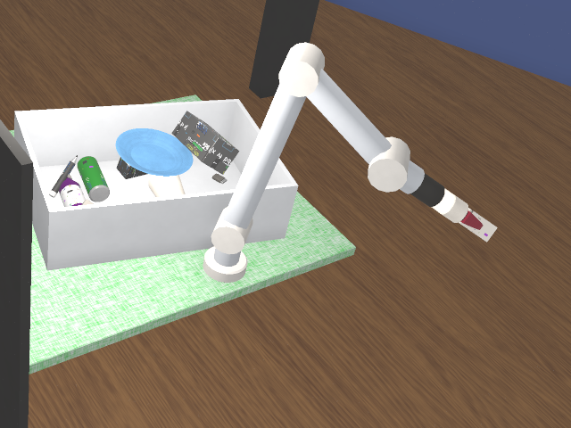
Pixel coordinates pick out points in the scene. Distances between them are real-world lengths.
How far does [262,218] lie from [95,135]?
50.2cm

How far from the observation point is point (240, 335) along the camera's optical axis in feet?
10.064

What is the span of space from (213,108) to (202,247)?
0.440 meters

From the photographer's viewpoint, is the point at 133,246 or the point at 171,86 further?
the point at 171,86

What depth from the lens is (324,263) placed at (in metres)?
2.145

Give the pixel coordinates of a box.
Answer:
(205,143)

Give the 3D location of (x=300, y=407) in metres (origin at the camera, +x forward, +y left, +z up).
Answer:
(2.860, -0.050, -0.660)

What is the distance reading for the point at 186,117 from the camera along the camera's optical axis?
2172 millimetres

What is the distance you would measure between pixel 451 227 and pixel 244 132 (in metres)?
1.821

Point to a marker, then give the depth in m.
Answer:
(62, 176), 2.090 m

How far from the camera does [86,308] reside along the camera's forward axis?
6.023 ft

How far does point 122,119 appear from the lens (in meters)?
2.198

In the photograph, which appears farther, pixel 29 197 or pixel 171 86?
pixel 171 86

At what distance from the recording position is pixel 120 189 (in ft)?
7.152

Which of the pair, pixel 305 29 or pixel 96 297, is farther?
pixel 305 29

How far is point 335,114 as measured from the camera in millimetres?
1665

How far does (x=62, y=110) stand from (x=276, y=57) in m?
2.321

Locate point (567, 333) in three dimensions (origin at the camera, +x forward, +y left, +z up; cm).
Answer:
(344.4, -115.6, -48.7)

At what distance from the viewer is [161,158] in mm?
2111
